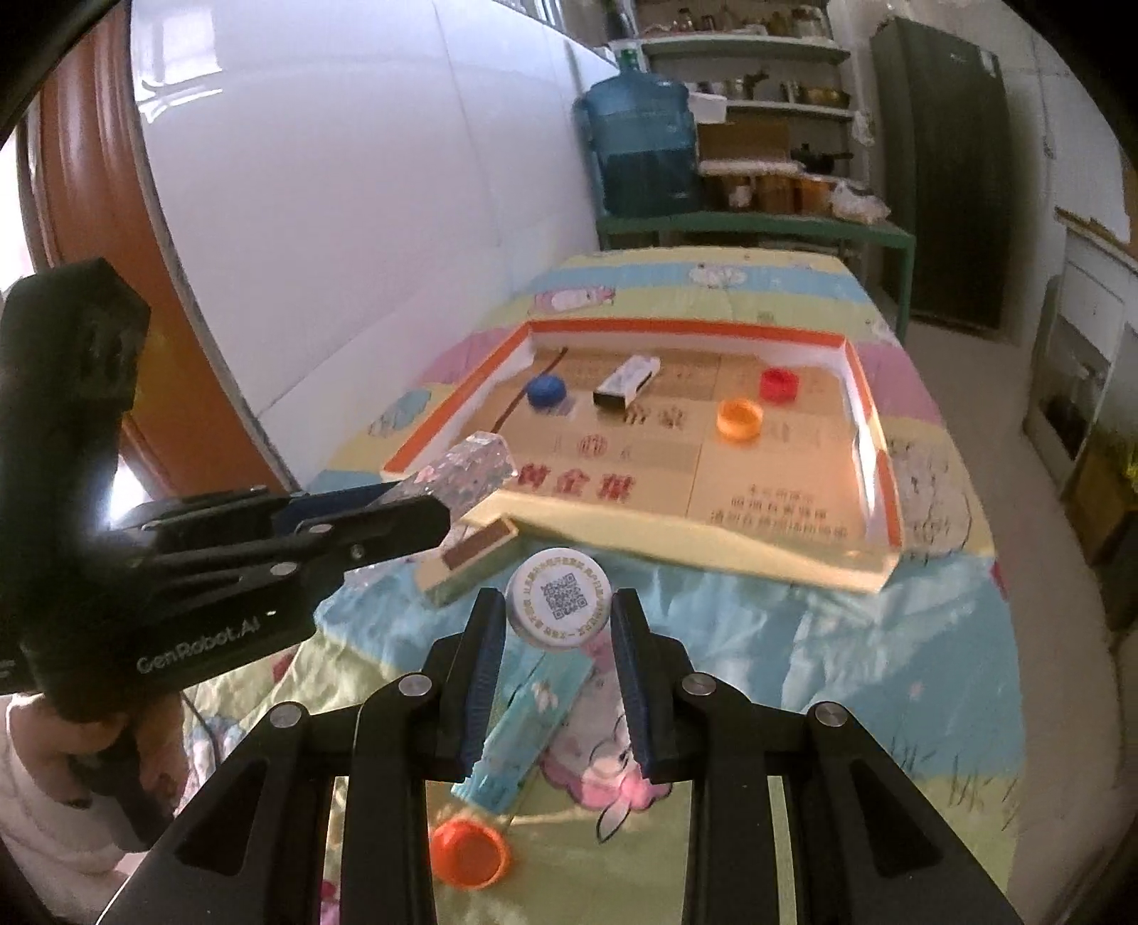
the white bottle cap at 559,595 camera range ... 117 mm
true width of the white bottle cap at 559,595 ... 30 mm
point-to-point distance the blue cap at 547,390–the red cap at 776,383 ... 169 mm
the orange cap at 468,852 vs the red cap at 776,383 nearer camera ... The orange cap
